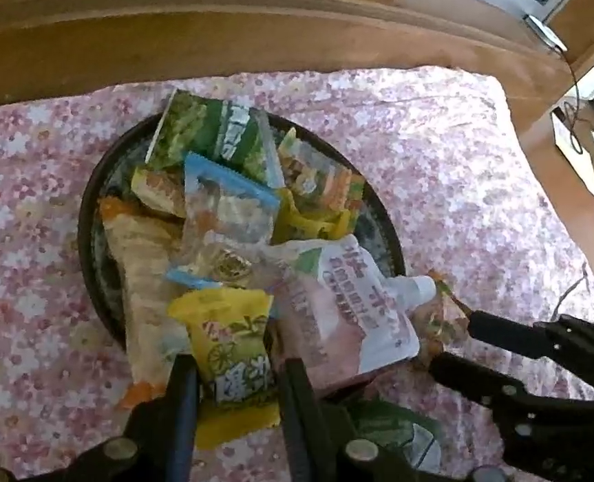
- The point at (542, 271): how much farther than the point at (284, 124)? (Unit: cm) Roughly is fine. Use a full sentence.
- How much farther the point at (542, 271) is than the point at (284, 124) from the camera: 8 centimetres.
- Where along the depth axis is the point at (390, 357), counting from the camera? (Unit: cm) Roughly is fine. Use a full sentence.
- The point at (390, 357) appears at a camera distance of 17 centimetres.
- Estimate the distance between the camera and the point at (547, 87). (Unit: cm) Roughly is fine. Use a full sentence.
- In this image, the depth of the point at (547, 87) is roughly 62 centimetres.
